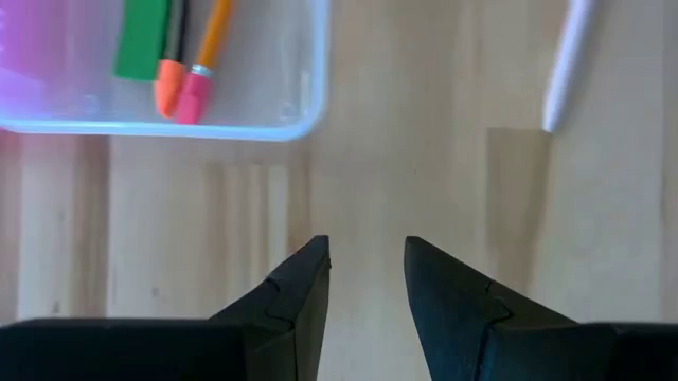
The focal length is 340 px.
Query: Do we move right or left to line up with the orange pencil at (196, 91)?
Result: Left
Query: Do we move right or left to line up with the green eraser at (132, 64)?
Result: Left
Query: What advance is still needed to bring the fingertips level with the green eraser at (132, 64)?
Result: 7.0 cm
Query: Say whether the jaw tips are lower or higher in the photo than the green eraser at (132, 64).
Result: Lower
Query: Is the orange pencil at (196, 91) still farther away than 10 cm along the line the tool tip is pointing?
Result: Nope
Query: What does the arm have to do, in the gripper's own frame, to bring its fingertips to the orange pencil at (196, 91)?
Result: 7.6 cm left, then 4.6 cm up, then 6.5 cm forward
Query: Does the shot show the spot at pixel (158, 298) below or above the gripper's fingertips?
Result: Below
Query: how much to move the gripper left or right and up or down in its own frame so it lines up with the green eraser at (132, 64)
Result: 10.6 cm left, then 5.8 cm up
